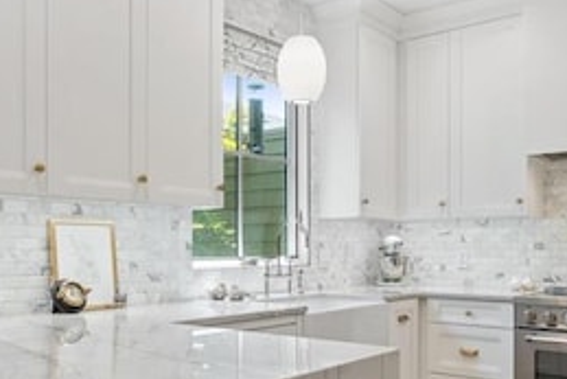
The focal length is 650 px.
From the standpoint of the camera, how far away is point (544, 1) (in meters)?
4.07

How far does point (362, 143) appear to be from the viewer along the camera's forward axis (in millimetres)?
4304

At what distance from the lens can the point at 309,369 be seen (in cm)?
137

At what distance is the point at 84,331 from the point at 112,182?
844 millimetres

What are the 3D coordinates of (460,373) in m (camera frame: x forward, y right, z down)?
(3.89, 1.07, 1.12)

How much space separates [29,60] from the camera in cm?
243

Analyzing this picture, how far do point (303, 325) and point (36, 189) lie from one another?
1.40 metres

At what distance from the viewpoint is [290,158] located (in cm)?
438

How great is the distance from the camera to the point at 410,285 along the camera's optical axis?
4.60m

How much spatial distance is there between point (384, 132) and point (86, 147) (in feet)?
7.96

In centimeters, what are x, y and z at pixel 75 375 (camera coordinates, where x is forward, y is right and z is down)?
(129, -42, 38)

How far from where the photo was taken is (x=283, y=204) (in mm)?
4300

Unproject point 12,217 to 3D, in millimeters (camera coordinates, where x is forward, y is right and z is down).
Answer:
(2685, -1123, 126)

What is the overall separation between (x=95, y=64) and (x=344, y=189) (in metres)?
2.08

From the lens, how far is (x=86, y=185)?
2607 mm

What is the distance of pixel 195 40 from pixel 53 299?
1348 mm

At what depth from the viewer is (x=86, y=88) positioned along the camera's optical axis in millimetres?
2632

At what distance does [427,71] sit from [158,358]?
11.8ft
